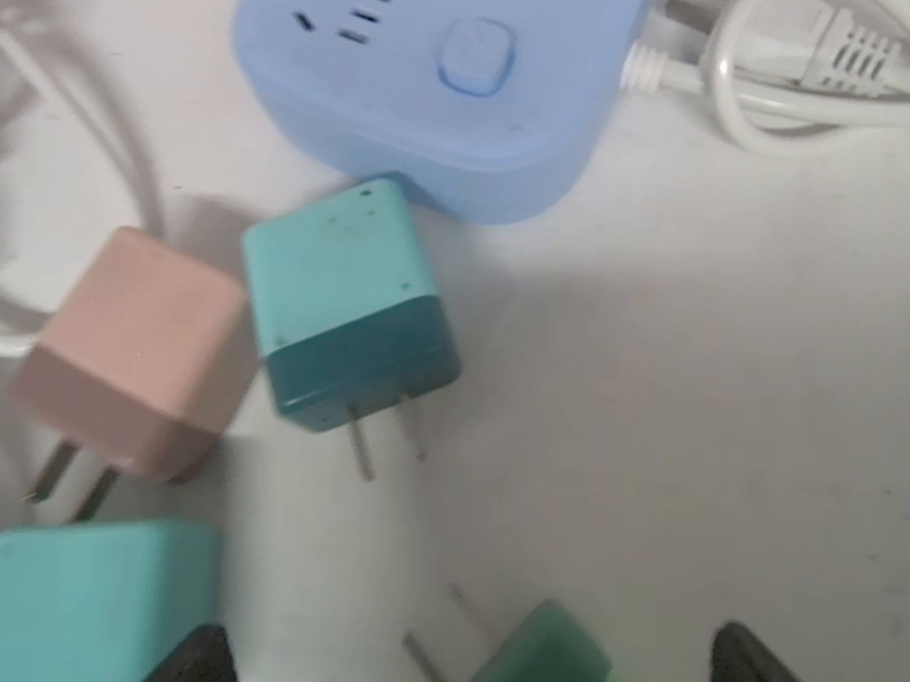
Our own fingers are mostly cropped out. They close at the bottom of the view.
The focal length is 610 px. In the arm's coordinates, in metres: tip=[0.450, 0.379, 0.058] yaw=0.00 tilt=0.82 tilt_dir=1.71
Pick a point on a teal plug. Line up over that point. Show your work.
Teal plug: pixel (355, 339)
Spot straight below the gripper: (493, 618)
Offset right in the picture ≈ -0.026 m
Offset up in the picture ≈ 0.054 m
Picture right, in the arm's axes = (cos(yaw), sin(yaw)) = (cos(0.00), sin(0.00)) = (1.000, 0.000)
Picture up, in the arm's axes = (-sin(yaw), cos(yaw)) = (0.000, 1.000)
Move = offset right · picture right + offset up · picture up = -0.026 · (1.000, 0.000) + 0.054 · (0.000, 1.000) = (-0.026, 0.054) m
New position = tip + move = (0.450, 0.379) + (-0.026, 0.054) = (0.424, 0.433) m
Length of the move = √((-0.026)² + 0.054²) = 0.060 m
Lined up before moving (within 0.02 m)? 0.060 ≥ 0.02, so no
